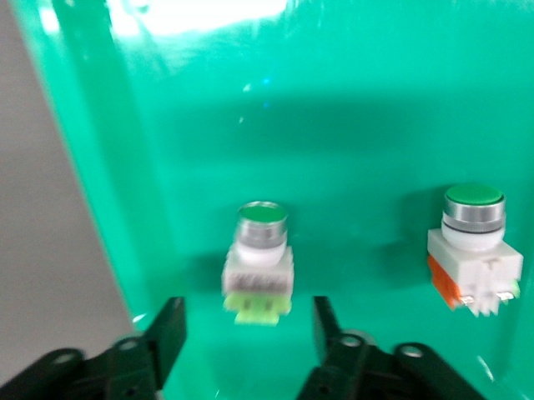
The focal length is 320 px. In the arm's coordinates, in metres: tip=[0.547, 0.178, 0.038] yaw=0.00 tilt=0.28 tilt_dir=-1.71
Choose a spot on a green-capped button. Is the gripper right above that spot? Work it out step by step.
Green-capped button: pixel (259, 263)
Where the gripper would land: (251, 309)
Gap right in the image ≈ 0.005 m
Gap up in the image ≈ 0.025 m
Image right, in the arm's axes = (cos(yaw), sin(yaw)) = (cos(0.00), sin(0.00)) = (1.000, 0.000)
Image up, in the arm's axes = (-sin(yaw), cos(yaw)) = (0.000, 1.000)
Move = gap right · image right + gap up · image up = 0.005 · (1.000, 0.000) + 0.025 · (0.000, 1.000) = (0.005, 0.025) m
New position = tip + move = (0.547, 0.178) + (0.005, 0.025) = (0.552, 0.203) m
Length of the move = √(0.005² + 0.025²) = 0.025 m
Lined up (within 0.02 m)? 0.025 ≥ 0.02, so no
